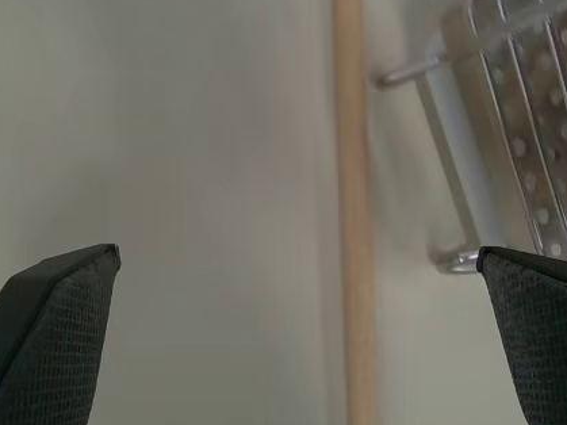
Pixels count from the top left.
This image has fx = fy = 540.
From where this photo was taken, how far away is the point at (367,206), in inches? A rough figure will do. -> 6 inches
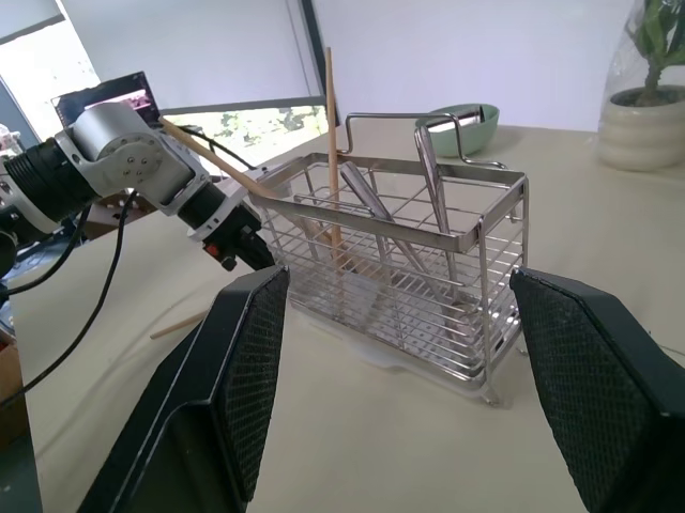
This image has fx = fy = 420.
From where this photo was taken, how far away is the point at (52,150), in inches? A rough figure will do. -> 13 inches
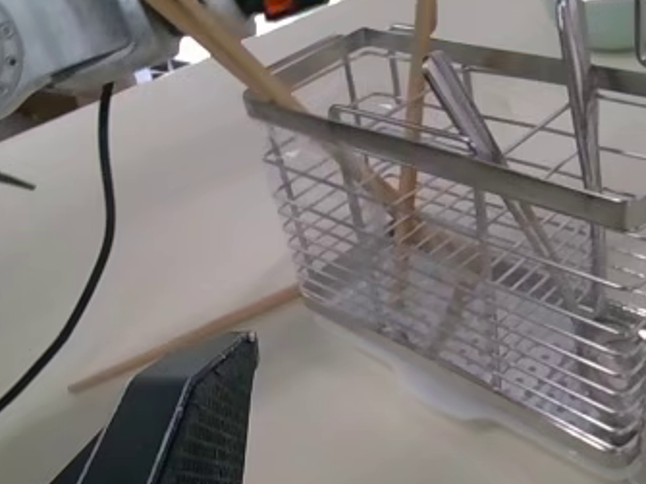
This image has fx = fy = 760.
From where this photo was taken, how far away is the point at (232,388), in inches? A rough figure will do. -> 4 inches
